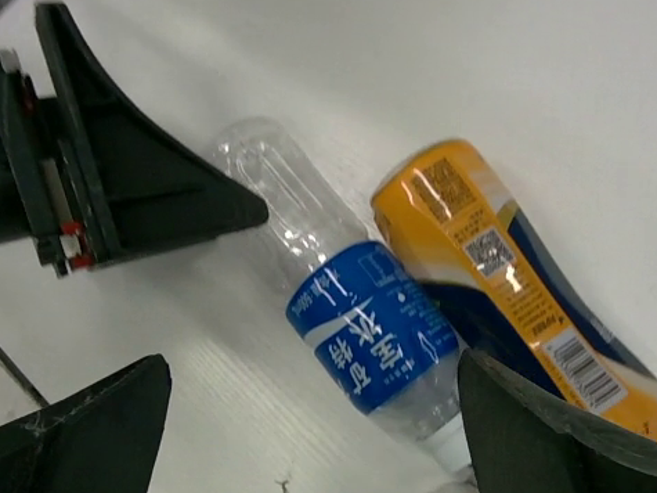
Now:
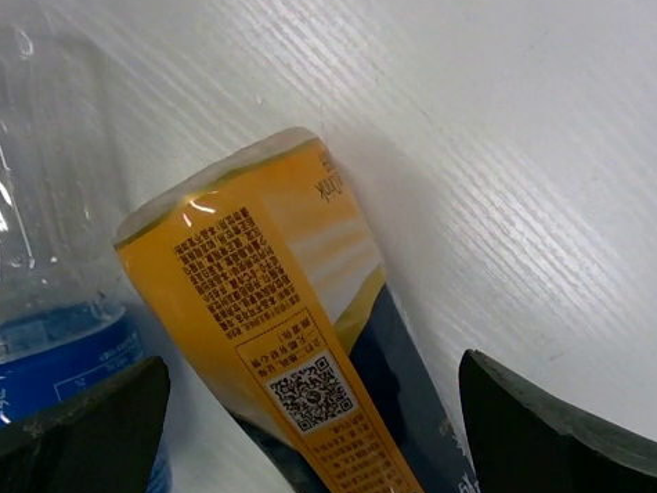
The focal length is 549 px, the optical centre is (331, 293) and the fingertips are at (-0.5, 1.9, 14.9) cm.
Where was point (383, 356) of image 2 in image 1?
[527, 237]
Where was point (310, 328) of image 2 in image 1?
[484, 214]
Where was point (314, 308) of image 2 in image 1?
[485, 204]
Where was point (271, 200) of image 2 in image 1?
[454, 155]
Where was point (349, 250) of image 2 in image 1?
[498, 184]
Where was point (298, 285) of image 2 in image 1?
[474, 192]
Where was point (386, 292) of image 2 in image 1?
[521, 210]
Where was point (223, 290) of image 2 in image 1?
[436, 197]
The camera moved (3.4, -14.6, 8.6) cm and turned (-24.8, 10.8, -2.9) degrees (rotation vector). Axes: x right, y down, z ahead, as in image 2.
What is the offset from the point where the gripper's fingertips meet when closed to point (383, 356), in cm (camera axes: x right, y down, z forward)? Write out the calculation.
Match in image 1: (527, 237)
Lens distortion: small
Without the rotation = (527, 237) rotated by (24.8, -10.8, 2.9) degrees = (444, -13)
Parallax in y = -13 - 356 = -369 px
Pixels from centre = -13 - 293 = -306 px
Depth = (focal length * move down - pixels from centre * move ahead) / parallax = (549 * (-14.6) - (-306) * 8.6) / (-369) = (-8015.4 - (-2631.6)) / (-369) = -5383.8 / (-369) = 14.6 cm
Right of the camera = (x - centre x) * depth / focal length = (383 - 331) * 14.6 / 549 = 1.4 cm
Down from the camera = (y - centre y) * depth / focal length = (356 - 293) * 14.6 / 549 = 1.7 cm
From the fingertips = (right, down, depth) - fingertips = (1.4, 1.7, 14.6) - (-0.5, 1.9, 14.9) = (1.9, -0.2, -0.3) cm
Between the fingers? yes
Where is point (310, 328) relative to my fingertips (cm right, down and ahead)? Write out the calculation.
Match in image 1: (484, 214)
Lens distortion: small
Without the rotation = (484, 214) rotated by (24.8, -10.8, 2.9) degrees = (403, -48)
Parallax in y = -48 - 328 = -376 px
Pixels from centre = -48 - 293 = -341 px
Depth = (focal length * move down - pixels from centre * move ahead) / parallax = (549 * (-14.6) - (-341) * 8.6) / (-376) = (-8015.4 - (-2932.6)) / (-376) = -5082.8 / (-376) = 13.5 cm
Right of the camera = (x - centre x) * depth / focal length = (310 - 331) * 13.5 / 549 = -0.5 cm
Down from the camera = (y - centre y) * depth / focal length = (328 - 293) * 13.5 / 549 = 0.9 cm
From the fingertips = (right, down, depth) - fingertips = (-0.5, 0.9, 13.5) - (-0.5, 1.9, 14.9) = (0.0, -1.0, -1.4) cm
Between the fingers? maybe
